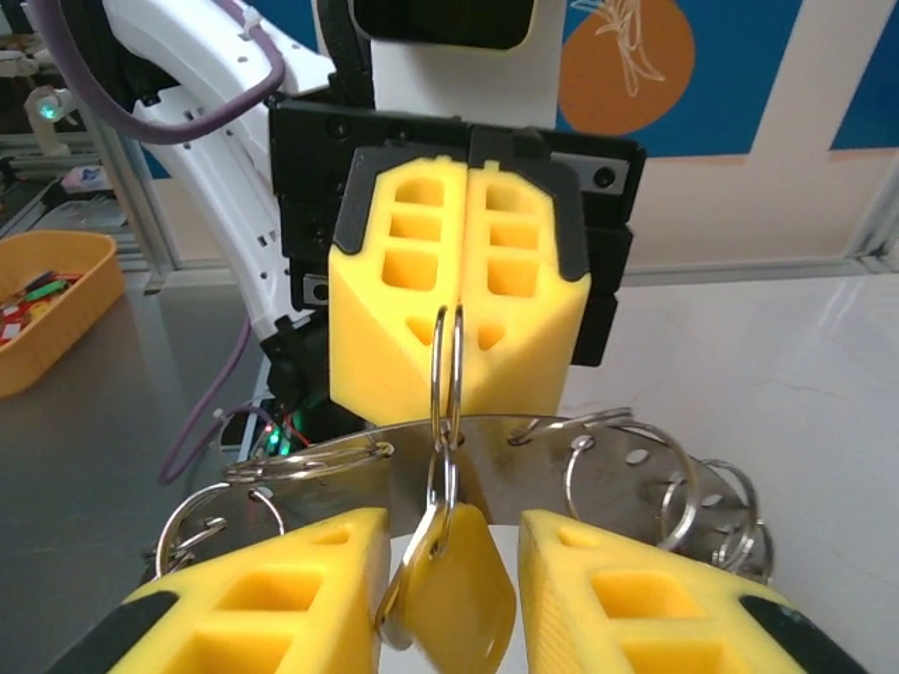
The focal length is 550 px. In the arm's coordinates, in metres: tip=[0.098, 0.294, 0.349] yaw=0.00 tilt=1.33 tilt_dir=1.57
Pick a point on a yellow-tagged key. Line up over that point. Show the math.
Yellow-tagged key: pixel (471, 597)
Going straight down, the gripper lands at: (454, 534)
Error right in the picture ≈ 0.003 m
Error up in the picture ≈ -0.005 m
Picture right, in the arm's axes = (cos(yaw), sin(yaw)) = (cos(0.00), sin(0.00)) = (1.000, 0.000)
Picture up, in the arm's axes = (-sin(yaw), cos(yaw)) = (0.000, 1.000)
Move = error right × picture right + error up × picture up = 0.003 × (1.000, 0.000) + (-0.005) × (0.000, 1.000) = (0.003, -0.005) m
Goal = tip + move = (0.098, 0.294) + (0.003, -0.005) = (0.101, 0.289) m
Length of the move = √(0.003² + (-0.005)²) = 0.006 m
Lined up already (within 0.02 m)? 0.006 < 0.02, so yes
